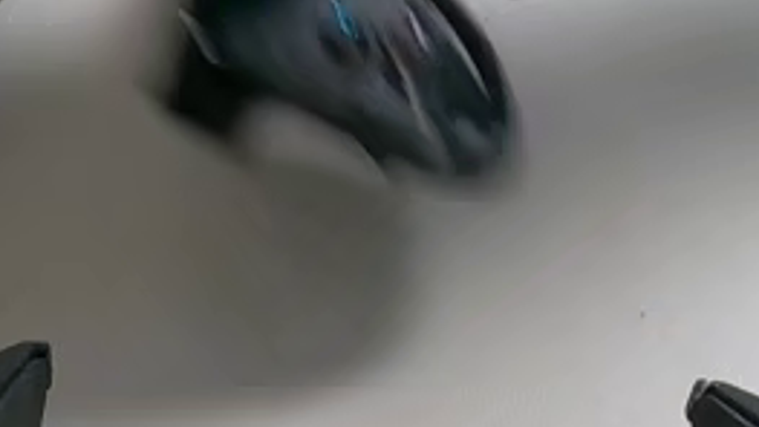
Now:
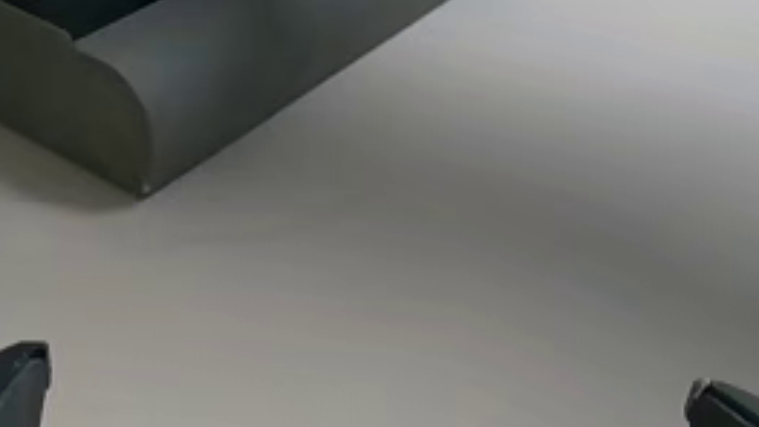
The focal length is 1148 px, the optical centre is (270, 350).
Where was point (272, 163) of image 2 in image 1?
out of view
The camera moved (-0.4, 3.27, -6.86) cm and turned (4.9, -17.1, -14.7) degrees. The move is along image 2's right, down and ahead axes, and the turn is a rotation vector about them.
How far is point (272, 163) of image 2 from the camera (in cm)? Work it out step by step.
Match in image 1: out of view, so can't triangulate
Estimated depth ~ 24.6 cm
